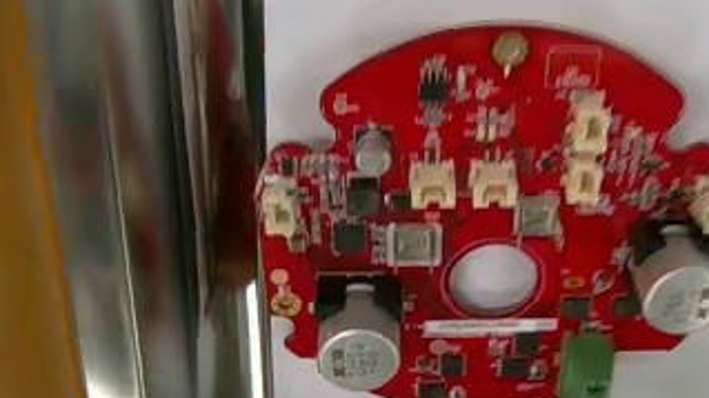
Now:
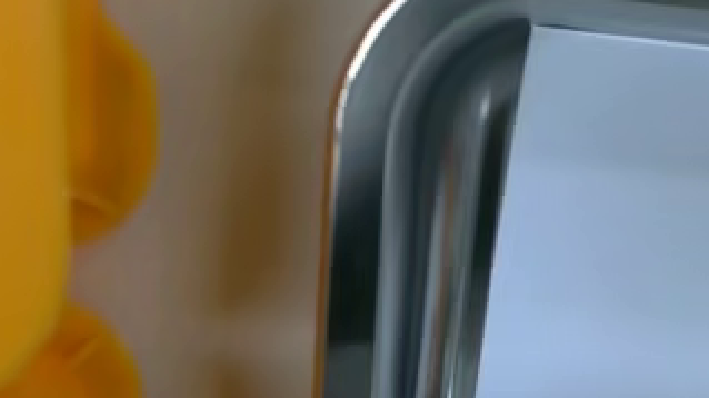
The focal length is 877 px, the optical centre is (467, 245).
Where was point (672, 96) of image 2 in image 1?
out of view
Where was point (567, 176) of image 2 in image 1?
out of view
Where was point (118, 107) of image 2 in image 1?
out of view
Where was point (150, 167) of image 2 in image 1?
out of view
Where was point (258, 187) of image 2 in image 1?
out of view
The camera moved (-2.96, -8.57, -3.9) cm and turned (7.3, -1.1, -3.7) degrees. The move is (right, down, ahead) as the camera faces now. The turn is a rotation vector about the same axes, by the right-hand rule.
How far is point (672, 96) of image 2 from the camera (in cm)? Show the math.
Same point in image 1: out of view, so can't triangulate
Depth ≈ 17.4 cm
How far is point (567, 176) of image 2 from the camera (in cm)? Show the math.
Same point in image 1: out of view, so can't triangulate
Depth ≈ 17.8 cm
